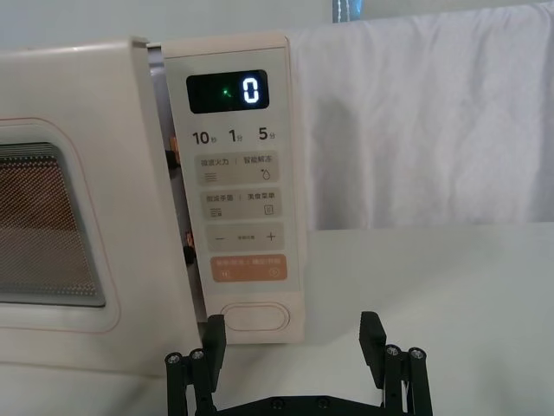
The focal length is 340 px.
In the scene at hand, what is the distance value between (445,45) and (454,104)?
0.292 feet

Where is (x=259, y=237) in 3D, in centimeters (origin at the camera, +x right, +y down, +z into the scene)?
(-1.3, 2.1, 25.6)

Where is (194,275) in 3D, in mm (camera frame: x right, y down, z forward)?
(-66, 52, 273)

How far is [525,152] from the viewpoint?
0.550 meters

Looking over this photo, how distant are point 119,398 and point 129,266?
141mm

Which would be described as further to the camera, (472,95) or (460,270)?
(472,95)

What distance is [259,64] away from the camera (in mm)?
213

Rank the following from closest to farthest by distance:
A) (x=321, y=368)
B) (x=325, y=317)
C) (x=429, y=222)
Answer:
(x=321, y=368), (x=325, y=317), (x=429, y=222)

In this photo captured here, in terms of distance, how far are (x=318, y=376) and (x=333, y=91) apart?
426mm

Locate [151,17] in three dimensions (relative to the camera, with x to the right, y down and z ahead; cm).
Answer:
(-27.5, -42.2, 74.2)

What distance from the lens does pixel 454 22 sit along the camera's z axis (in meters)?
0.496

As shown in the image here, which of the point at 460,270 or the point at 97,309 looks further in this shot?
the point at 460,270

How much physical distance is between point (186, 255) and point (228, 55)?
0.482 feet

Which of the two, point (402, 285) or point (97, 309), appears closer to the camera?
point (97, 309)

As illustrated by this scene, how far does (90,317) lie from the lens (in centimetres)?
21.2

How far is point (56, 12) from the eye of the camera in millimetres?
756

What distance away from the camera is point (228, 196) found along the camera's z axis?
246 millimetres

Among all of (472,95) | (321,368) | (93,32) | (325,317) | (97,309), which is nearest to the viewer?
(97,309)

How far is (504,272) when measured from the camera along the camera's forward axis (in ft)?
1.286

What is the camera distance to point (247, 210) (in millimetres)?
249

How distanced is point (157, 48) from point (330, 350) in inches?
10.71

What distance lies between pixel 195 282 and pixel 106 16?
2.456ft

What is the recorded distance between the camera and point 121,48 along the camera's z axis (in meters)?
0.154
